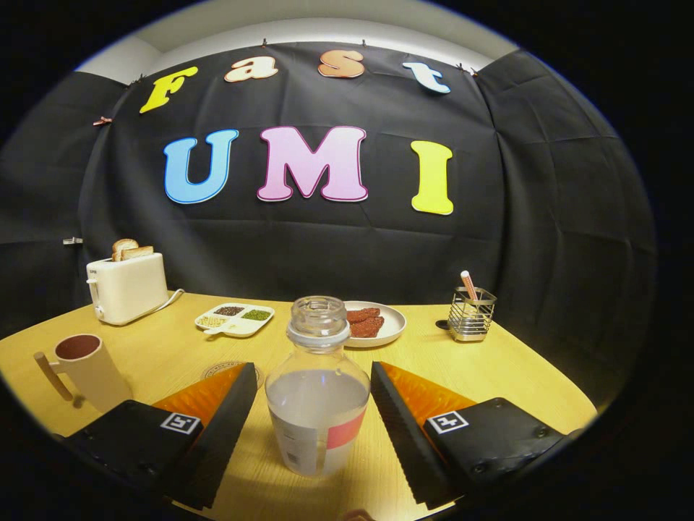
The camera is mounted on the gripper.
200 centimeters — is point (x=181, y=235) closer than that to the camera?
Yes.

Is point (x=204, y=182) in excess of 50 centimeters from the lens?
Yes.

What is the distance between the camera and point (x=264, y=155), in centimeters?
66.1 centimeters.

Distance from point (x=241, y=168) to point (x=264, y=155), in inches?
3.5 inches.

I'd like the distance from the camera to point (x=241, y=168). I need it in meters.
0.658 meters.

